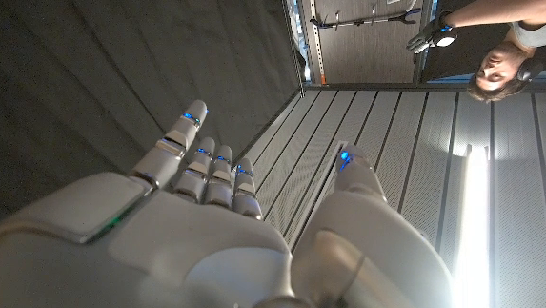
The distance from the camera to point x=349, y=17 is 1.9 m.
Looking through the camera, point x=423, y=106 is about 1.8 m away.
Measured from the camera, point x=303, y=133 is 2.1 m away.
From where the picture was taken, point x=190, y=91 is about 0.7 m away.
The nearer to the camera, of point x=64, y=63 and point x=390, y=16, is point x=64, y=63.
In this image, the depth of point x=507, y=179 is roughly 1.2 m.
